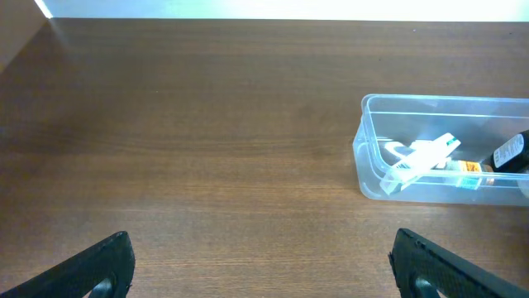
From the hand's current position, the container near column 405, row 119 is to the right.
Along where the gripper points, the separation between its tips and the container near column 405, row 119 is 33.2 centimetres.
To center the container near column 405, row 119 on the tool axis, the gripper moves 22.2 centimetres right and 7.2 centimetres down.
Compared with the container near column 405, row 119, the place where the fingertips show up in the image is lower.
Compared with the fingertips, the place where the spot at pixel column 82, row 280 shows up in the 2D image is lower.
